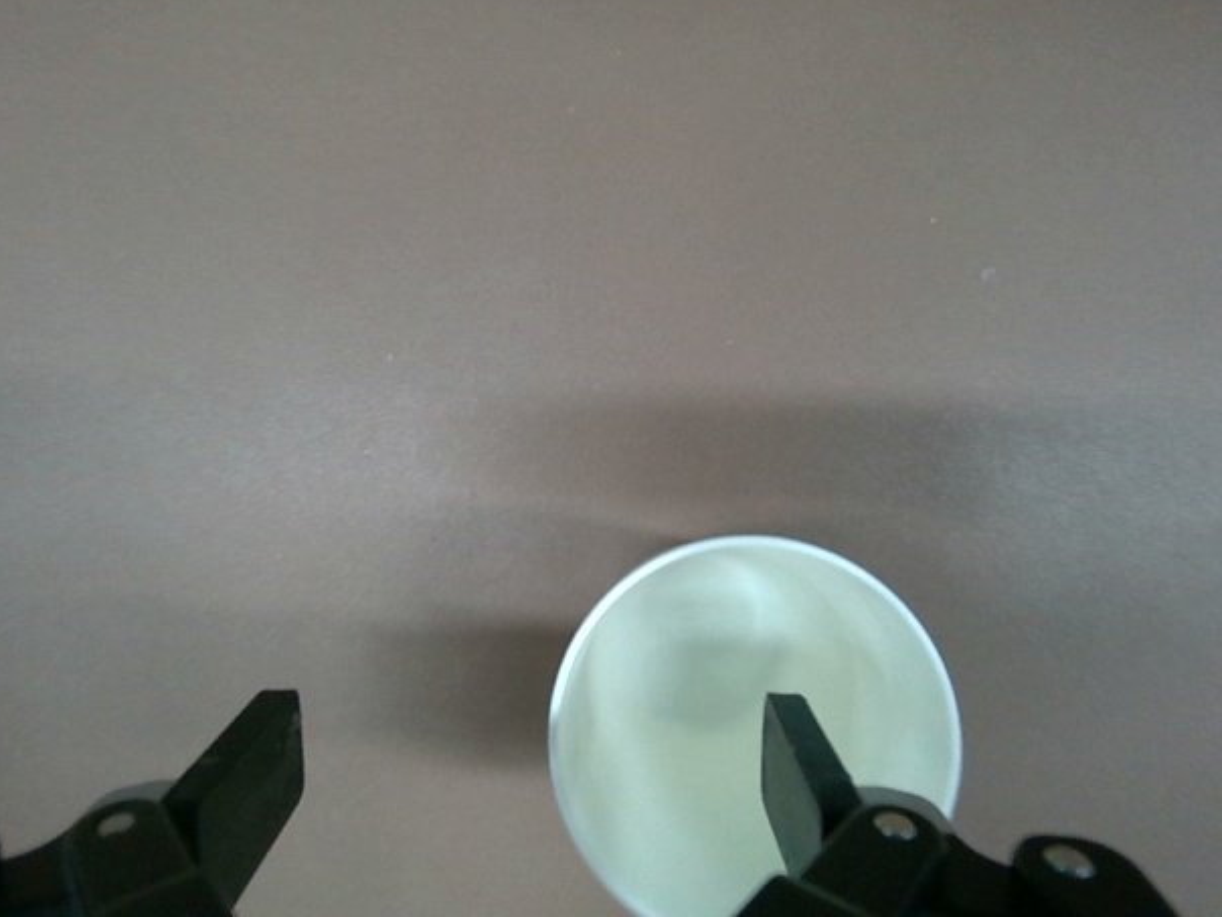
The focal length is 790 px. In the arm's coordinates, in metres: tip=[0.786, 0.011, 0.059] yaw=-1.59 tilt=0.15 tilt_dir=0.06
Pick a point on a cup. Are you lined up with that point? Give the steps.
Cup: at (725, 622)
Spot straight below the gripper: (549, 668)
Error right in the image ≈ 0.051 m
Error up in the image ≈ 0.012 m
Image right, in the arm's axes = (cos(yaw), sin(yaw)) = (cos(-1.59), sin(-1.59)) = (-0.019, -1.000)
Image up, in the arm's axes = (-sin(yaw), cos(yaw)) = (1.000, -0.019)
Move = error right × image right + error up × image up = 0.051 × (-0.019, -1.000) + 0.012 × (1.000, -0.019) = (0.011, -0.051) m
New position = tip + move = (0.786, 0.011) + (0.011, -0.051) = (0.797, -0.040) m
Length of the move = √(0.011² + (-0.051)²) = 0.052 m
Lined up (within 0.02 m)? 0.052 ≥ 0.02, so no
